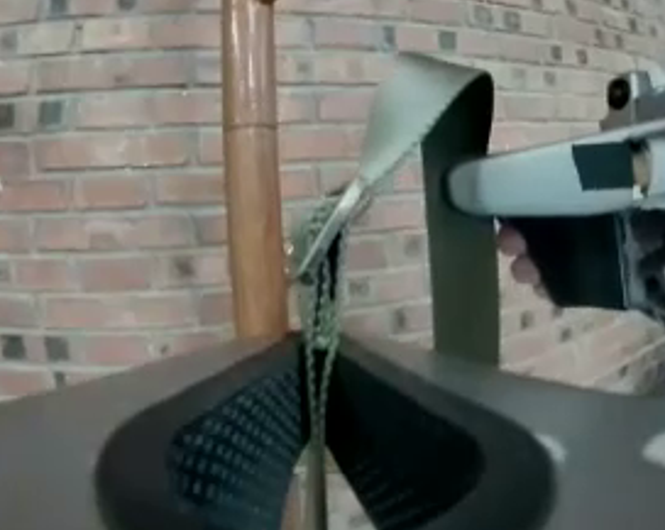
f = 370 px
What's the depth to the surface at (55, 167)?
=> 43.6 centimetres.
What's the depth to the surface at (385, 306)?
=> 60.7 centimetres.
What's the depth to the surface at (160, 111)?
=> 45.5 centimetres.
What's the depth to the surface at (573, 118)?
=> 64.0 centimetres.
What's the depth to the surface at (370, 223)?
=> 56.9 centimetres.
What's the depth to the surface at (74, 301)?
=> 48.6 centimetres.
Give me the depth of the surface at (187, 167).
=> 48.5 centimetres.
